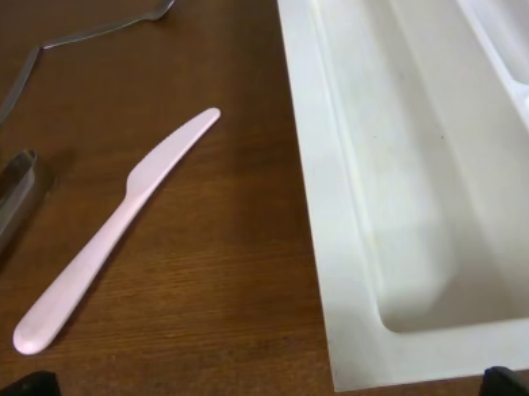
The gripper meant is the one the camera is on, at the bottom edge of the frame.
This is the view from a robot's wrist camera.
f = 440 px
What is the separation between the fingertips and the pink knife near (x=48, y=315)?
About 16.6 cm straight-line.
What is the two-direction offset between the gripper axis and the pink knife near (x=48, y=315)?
You'd move 11.2 cm left and 5.9 cm down.
